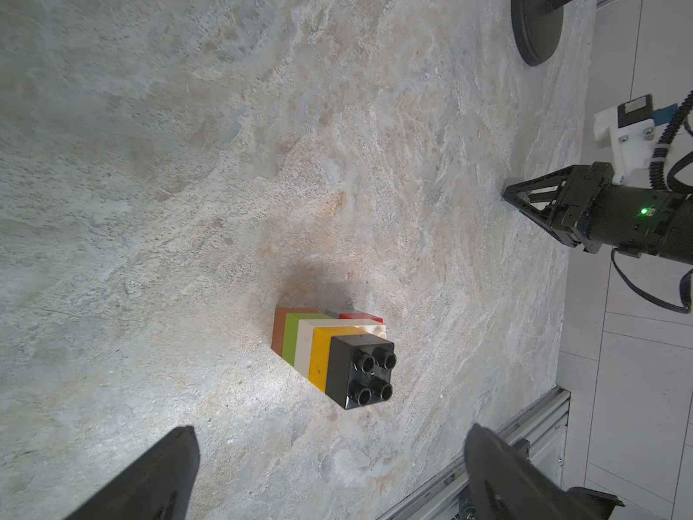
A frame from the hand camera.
[request] What distance separates point 124,214 from the camera?
[reply] From the lens, point 124,214 is about 15.6 cm away.
[request] How far from the camera would you say point 137,209 is?
[reply] Along the camera's viewing axis, point 137,209 is 15.9 cm out.
[request] In this picture, how far from the camera is point 267,448?
[reply] The camera sees point 267,448 at a depth of 21.9 cm.
[request] Checking: how far is point 647,321 from my camera right now?
[reply] The depth at point 647,321 is 54.7 cm.
